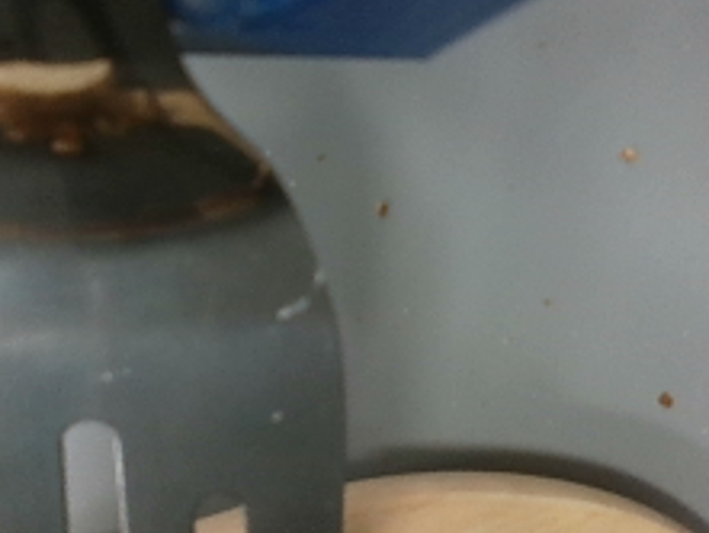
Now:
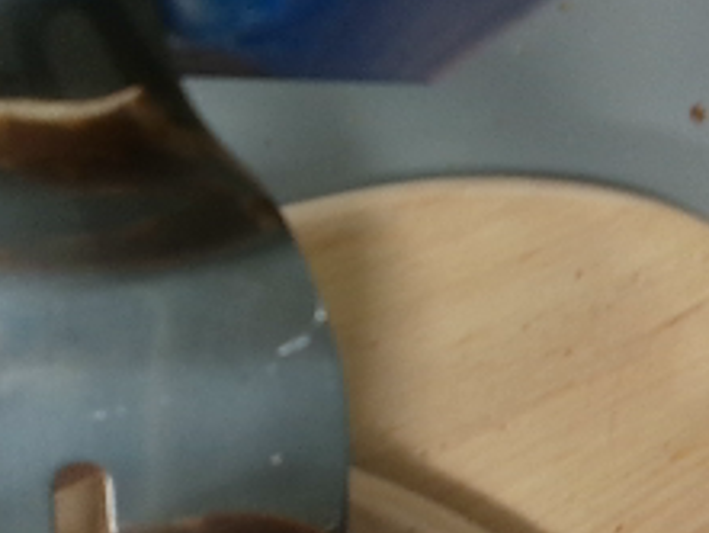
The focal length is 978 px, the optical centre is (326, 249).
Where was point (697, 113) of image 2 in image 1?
[666, 401]
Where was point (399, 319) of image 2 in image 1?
out of view
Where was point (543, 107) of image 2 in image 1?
[525, 392]
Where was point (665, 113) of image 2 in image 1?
[636, 400]
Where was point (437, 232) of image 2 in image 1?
out of view
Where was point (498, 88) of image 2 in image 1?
[485, 375]
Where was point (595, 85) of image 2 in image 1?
[573, 373]
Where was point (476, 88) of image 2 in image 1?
[465, 374]
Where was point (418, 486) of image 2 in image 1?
out of view
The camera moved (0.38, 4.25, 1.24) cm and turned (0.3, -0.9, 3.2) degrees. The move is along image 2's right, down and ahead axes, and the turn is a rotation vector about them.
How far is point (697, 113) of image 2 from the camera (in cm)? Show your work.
In image 1: (666, 401)
Lens distortion: small
Without the rotation = (666, 401) rotated by (-0.3, 0.9, -3.2) degrees = (692, 387)
Disparity in y = 387 - 113 = 274 px
Pixels from centre = 387 - 249 = 138 px
Depth = (focal length × move down - pixels from centre × move ahead) / disparity = (978 × 4.25 - 138 × 1.24) / 274 = (4156.5 - 171.12) / 274 = 3985.38 / 274 = 14.5 cm
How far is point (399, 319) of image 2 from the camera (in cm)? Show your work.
In image 1: out of view, so can't triangulate
Estimated depth ≈ 12.7 cm
